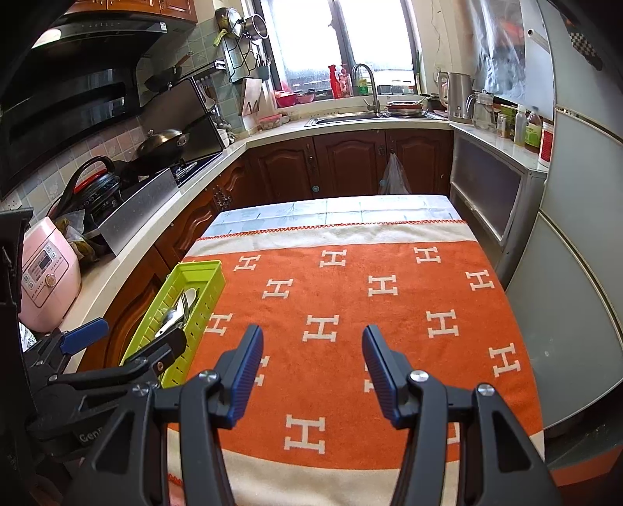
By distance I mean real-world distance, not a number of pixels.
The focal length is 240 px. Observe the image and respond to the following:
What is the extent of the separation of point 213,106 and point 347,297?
1.334 metres

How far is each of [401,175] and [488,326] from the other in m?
1.028

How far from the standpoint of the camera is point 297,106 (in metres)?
1.370

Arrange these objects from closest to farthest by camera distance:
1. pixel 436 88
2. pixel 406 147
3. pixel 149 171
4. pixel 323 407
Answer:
pixel 323 407
pixel 149 171
pixel 406 147
pixel 436 88

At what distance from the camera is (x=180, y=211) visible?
619mm

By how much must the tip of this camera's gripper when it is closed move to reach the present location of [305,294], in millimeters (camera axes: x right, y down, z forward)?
(-12, 6, 250)

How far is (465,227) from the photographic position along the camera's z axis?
43.5 cm

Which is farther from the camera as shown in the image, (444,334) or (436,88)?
(436,88)

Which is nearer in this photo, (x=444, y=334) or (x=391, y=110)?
(x=444, y=334)

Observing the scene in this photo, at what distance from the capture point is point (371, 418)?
0.726ft

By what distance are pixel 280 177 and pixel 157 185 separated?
0.743 meters

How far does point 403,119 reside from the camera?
972 millimetres

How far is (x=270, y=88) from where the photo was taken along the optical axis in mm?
1282

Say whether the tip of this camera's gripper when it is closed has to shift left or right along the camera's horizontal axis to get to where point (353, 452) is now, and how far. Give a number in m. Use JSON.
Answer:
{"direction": "right", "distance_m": 0.042}

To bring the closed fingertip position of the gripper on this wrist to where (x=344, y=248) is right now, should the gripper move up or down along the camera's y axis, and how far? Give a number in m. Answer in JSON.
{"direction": "up", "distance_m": 0.074}

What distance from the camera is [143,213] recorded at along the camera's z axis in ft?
1.719

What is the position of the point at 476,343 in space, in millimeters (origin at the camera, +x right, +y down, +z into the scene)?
(220, 102, 254)

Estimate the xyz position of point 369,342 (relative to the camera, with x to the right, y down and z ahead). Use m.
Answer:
(0.027, 0.036, 0.108)

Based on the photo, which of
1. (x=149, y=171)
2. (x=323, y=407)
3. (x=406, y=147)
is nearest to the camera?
(x=323, y=407)

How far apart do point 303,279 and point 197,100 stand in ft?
3.382

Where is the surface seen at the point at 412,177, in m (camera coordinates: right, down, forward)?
(0.538, -0.486, 1.131)

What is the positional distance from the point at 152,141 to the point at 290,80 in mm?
1171

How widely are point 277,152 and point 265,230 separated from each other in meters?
0.768

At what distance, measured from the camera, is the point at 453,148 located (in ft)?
3.131

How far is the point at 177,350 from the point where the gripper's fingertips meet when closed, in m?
0.090

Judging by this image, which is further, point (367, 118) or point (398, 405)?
point (367, 118)

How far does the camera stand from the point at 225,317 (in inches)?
14.64
